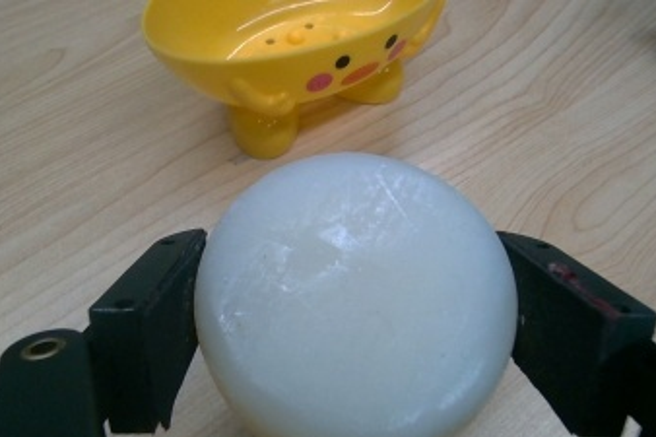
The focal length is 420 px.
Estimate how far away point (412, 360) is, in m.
0.07
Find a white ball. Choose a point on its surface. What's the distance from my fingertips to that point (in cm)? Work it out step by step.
Where the fingertips would meet: at (342, 261), depth ≈ 11.4 cm
White ball: at (356, 302), depth ≈ 7.4 cm
Ahead = object depth − fingertip depth = 7.4 − 11.4 = -4.0 cm
Right of the fingertips ≈ -0.1 cm
Down from the fingertips ≈ 0.5 cm
Total distance = √(ahead² + right² + down²) = √((-4.0)² + (-0.1)² + 0.5²) = 4.0 cm
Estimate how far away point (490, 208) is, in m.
0.18
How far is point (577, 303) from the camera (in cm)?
7.1
